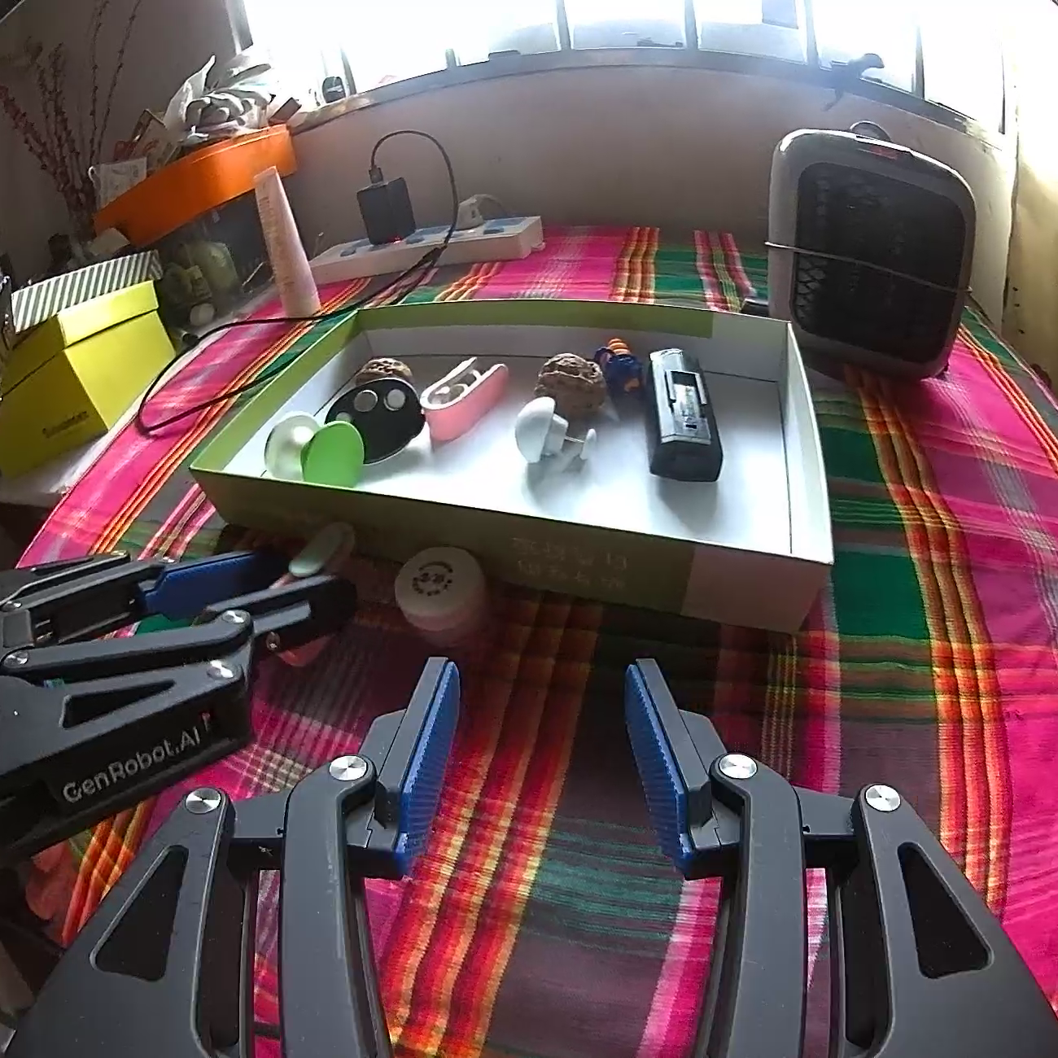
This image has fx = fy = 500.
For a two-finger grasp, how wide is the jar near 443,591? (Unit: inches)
1.2 in

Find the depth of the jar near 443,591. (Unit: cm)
14.3 cm

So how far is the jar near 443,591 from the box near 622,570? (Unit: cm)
5.1 cm

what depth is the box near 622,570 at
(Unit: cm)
13.8 cm

